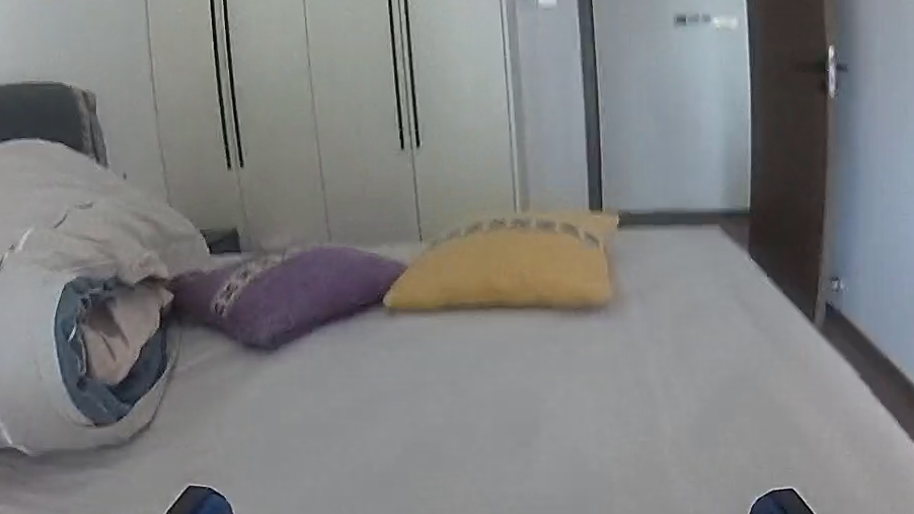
<question>Tapping the purple pillow @ (262, 303) on its right edge sends it which way, away from the centre or toward the centre of the image?</question>
<answer>away from the centre</answer>
<question>Which side of the purple pillow @ (262, 303) would you tap to send it away from the middle of the picture, right or left?</question>
<answer>right</answer>
